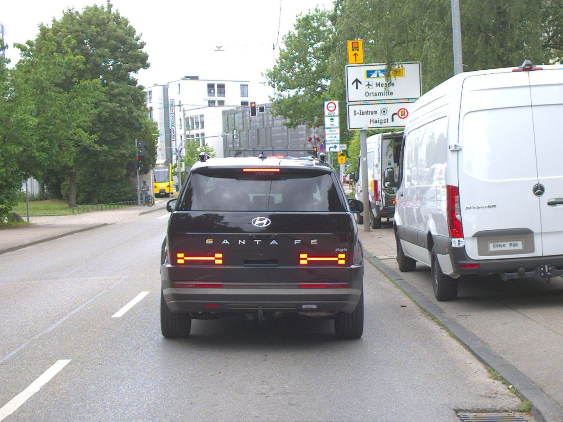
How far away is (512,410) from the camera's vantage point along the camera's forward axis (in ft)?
26.8

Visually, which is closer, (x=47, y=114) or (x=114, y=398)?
(x=114, y=398)

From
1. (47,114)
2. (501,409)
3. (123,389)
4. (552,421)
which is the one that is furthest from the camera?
(47,114)

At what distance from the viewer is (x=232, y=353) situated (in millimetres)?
10610

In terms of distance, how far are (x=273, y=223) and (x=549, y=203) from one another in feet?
12.9

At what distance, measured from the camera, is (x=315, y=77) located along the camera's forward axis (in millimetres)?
72046

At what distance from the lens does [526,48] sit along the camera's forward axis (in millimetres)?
27940

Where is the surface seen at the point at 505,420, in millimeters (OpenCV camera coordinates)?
(1493, 1385, 8021)

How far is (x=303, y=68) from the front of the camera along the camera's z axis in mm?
73298

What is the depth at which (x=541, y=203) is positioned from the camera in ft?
42.1

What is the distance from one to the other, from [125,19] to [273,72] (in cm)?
919

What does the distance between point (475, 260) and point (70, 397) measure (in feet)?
18.3

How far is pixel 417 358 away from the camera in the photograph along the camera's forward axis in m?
10.5

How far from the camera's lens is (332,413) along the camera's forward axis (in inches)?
316

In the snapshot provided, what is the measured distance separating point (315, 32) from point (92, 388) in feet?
208

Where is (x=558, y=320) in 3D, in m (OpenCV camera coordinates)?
(2.84, 1.11, 12.34)

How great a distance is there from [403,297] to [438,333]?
345cm

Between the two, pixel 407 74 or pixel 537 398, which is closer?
pixel 537 398

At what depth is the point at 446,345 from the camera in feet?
36.8

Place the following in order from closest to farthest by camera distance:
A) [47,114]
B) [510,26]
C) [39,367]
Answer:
[39,367]
[510,26]
[47,114]

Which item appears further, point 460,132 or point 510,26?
point 510,26

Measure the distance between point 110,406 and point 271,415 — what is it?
1121 mm

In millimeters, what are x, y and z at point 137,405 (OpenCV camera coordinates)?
(-991, 1333, 8300)
